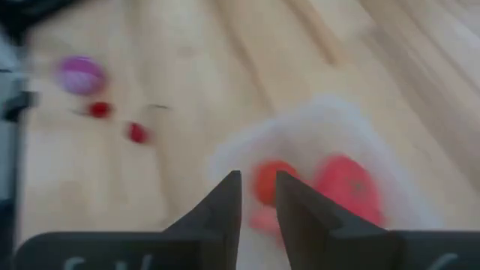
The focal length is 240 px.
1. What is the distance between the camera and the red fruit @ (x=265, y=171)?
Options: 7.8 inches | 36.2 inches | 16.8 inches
7.8 inches
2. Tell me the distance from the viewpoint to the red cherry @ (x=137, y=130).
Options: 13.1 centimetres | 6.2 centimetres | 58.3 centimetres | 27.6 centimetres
27.6 centimetres
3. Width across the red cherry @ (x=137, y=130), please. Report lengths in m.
0.023 metres
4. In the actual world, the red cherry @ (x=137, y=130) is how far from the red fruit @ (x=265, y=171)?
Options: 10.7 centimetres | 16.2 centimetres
16.2 centimetres
